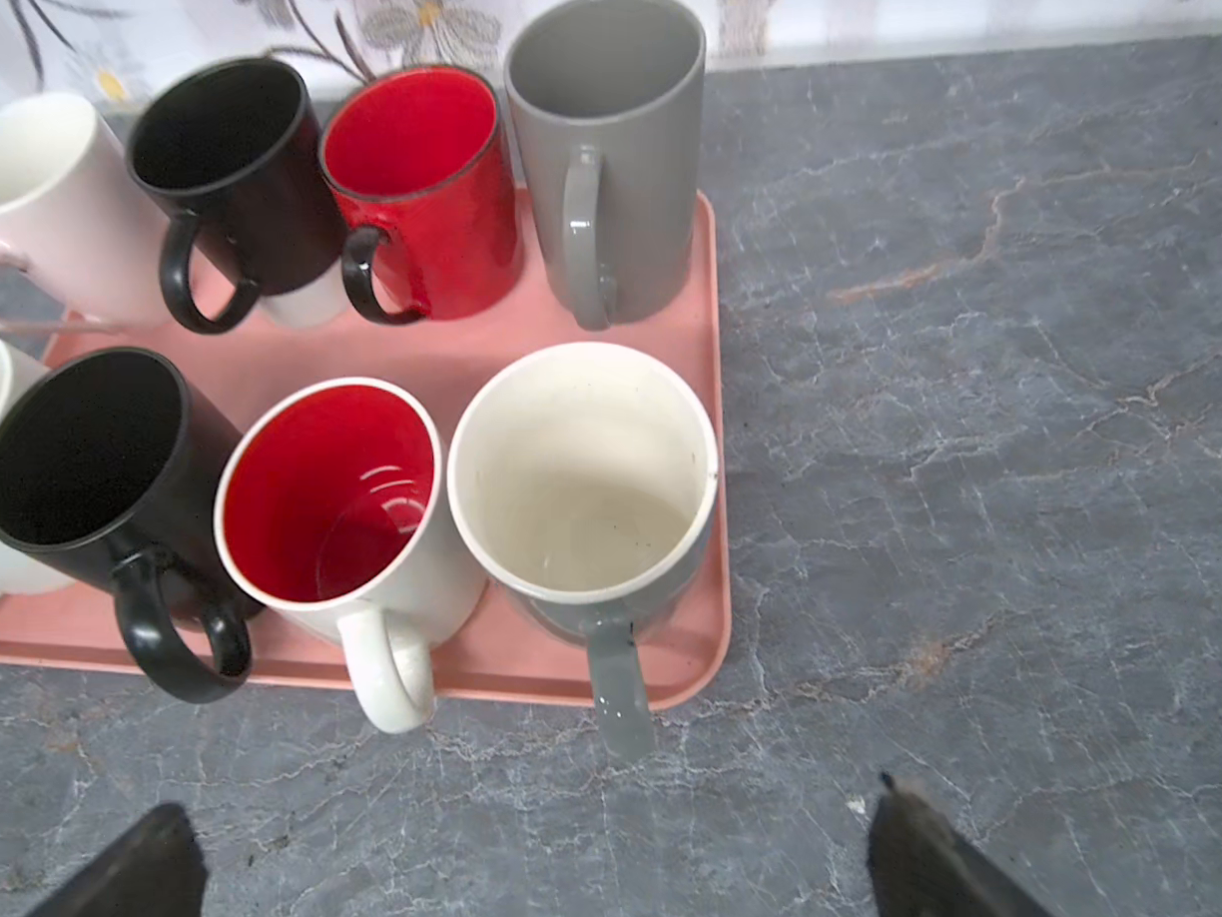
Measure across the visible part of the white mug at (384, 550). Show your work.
Real size ≈ 10.9 cm
Endpoints: (259, 420), (459, 628)
Size in pixels = √((459 − 259)² + (628 − 420)²) = 289 px
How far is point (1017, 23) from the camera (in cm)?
43.1
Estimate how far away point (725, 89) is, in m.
0.425
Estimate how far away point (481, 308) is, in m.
0.363
